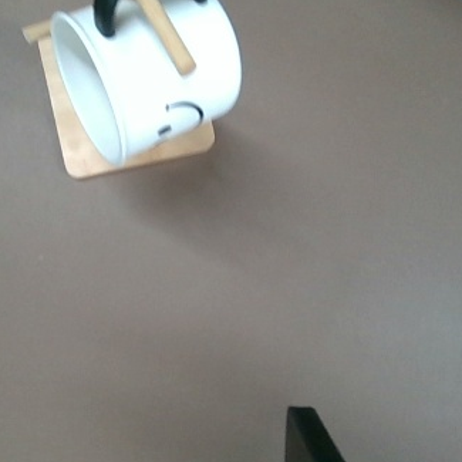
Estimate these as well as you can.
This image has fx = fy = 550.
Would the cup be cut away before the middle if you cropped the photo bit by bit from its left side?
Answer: Yes.
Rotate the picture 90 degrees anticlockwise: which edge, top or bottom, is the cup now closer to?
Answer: Bottom.
